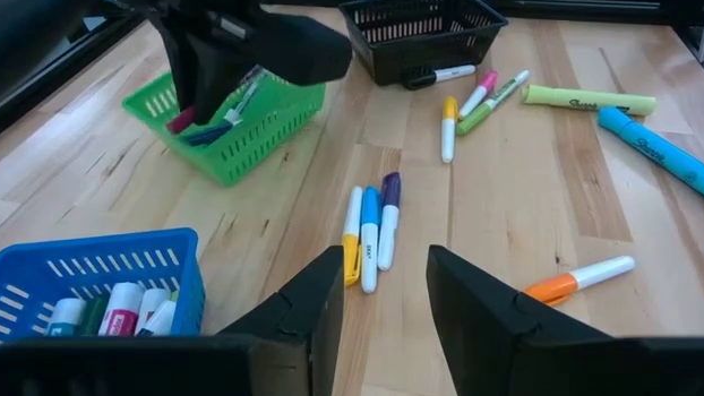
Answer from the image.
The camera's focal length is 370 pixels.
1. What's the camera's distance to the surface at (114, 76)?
It's roughly 0.438 m from the lens.
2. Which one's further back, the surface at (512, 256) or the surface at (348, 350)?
The surface at (512, 256) is more distant.
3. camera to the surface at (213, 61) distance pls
Roughly 0.234 m.
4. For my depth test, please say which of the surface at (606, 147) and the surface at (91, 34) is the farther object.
That's the surface at (91, 34).
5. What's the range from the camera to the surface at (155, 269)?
Maybe 0.225 m.
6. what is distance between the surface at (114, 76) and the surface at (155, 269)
roughly 0.329 m
